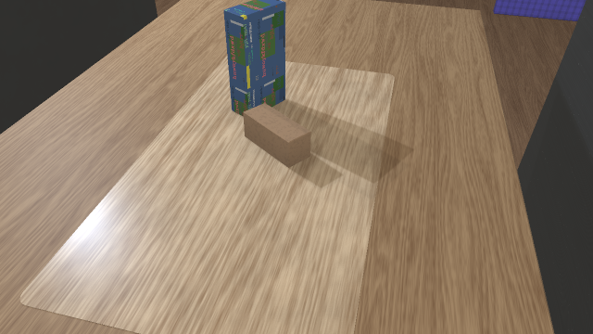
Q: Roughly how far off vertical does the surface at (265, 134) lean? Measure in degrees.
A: 0
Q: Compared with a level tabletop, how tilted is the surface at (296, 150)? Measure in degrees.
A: 90
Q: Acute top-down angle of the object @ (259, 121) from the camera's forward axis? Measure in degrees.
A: 42
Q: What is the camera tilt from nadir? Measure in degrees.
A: 52
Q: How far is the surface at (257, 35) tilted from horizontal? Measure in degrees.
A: 90
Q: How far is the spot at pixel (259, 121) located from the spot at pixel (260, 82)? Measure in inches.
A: 3
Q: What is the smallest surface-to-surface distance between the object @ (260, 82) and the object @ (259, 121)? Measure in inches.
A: 1
